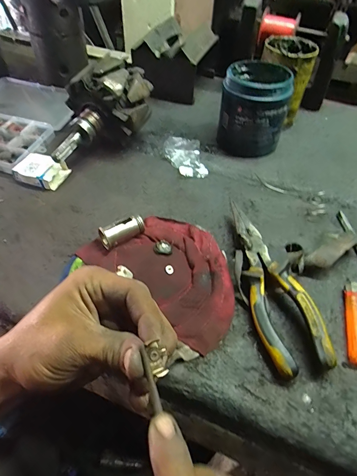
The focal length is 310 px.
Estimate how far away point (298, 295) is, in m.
0.29
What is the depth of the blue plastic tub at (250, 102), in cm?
44.7
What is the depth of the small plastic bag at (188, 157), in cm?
43.6
